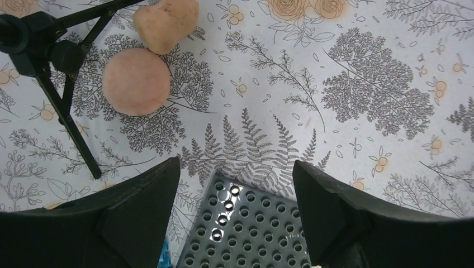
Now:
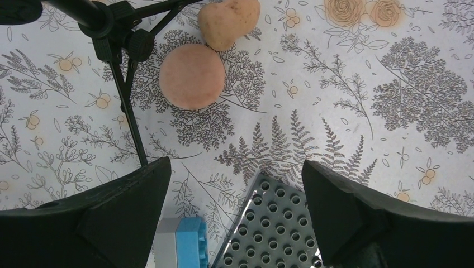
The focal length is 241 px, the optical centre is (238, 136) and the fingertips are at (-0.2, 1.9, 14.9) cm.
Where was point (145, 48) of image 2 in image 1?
[71, 60]
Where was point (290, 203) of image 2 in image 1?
[245, 201]
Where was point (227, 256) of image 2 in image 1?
[188, 257]
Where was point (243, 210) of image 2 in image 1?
[201, 210]
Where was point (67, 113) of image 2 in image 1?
[10, 127]
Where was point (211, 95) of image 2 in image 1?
[157, 100]
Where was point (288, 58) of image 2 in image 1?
[234, 56]
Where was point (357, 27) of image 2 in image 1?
[302, 20]
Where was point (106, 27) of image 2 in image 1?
[21, 42]
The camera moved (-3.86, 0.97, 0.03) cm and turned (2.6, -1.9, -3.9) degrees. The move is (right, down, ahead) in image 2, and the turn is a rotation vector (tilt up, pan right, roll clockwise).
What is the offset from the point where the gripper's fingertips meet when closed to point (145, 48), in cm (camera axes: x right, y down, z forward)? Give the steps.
Same point in image 1: (71, 60)
Lens distortion: small
Without the rotation = (71, 60) rotated by (-2.6, 1.9, 3.9) degrees = (90, 63)
Shift in x = 90 - 145 = -55 px
Pixels from centre = 90 - 238 = -148 px
Depth = (focal length · move right - pixels from centre · move ahead) / shift = (241 · (-3.86) - (-148) · 0.03) / (-55) = (-930.26 - (-4.44)) / (-55) = -925.82 / (-55) = 16.8 cm
Right of the camera = (x - centre x) · depth / focal length = (145 - 238) · 16.8 / 241 = -6.5 cm
Down from the camera = (y - centre y) · depth / focal length = (48 - 136) · 16.8 / 241 = -6.1 cm
From the fingertips = (right, down, depth) - fingertips = (-6.5, -6.1, 16.8) - (-0.2, 1.9, 14.9) = (-6.3, -8.0, 1.9) cm
Between the fingers? no
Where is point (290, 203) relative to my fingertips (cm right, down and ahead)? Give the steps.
Same point in image 1: (245, 201)
Lens distortion: small
Without the rotation = (245, 201) rotated by (-2.6, 1.9, 3.9) degrees = (248, 214)
Shift in x = 248 - 290 = -42 px
Pixels from centre = 248 - 238 = 10 px
Depth = (focal length · move right - pixels from centre · move ahead) / shift = (241 · (-3.86) - 10 · 0.03) / (-42) = (-930.26 - 0.3) / (-42) = -930.56 / (-42) = 22.2 cm
Right of the camera = (x - centre x) · depth / focal length = (290 - 238) · 22.2 / 241 = 4.8 cm
Down from the camera = (y - centre y) · depth / focal length = (203 - 136) · 22.2 / 241 = 6.2 cm
From the fingertips = (right, down, depth) - fingertips = (4.8, 6.2, 22.2) - (-0.2, 1.9, 14.9) = (5.0, 4.3, 7.3) cm
Between the fingers? no
